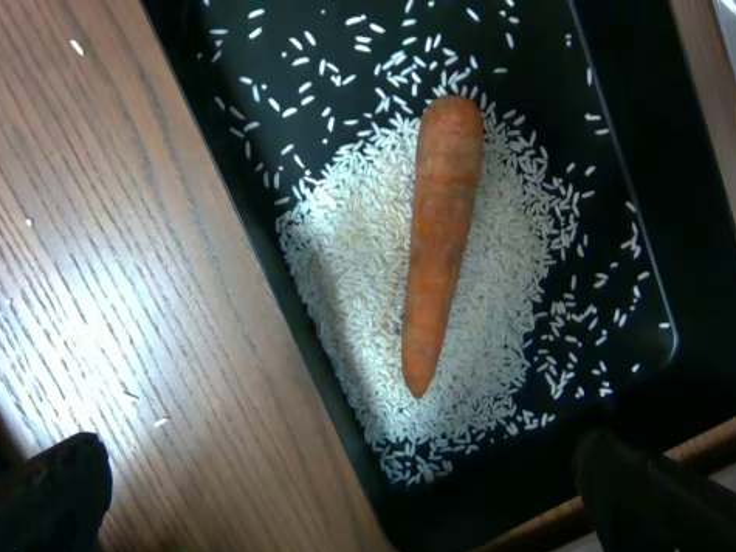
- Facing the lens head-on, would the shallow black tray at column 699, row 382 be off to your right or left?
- left
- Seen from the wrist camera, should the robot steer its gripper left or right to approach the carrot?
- right
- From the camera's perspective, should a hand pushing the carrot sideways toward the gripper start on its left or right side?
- right
